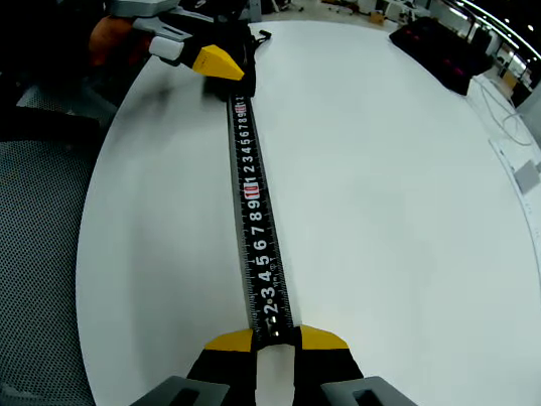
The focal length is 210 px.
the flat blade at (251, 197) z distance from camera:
13.6 centimeters
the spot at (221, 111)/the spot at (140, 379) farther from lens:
the spot at (221, 111)
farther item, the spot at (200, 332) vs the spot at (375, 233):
the spot at (375, 233)
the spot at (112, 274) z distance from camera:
13.7 centimeters
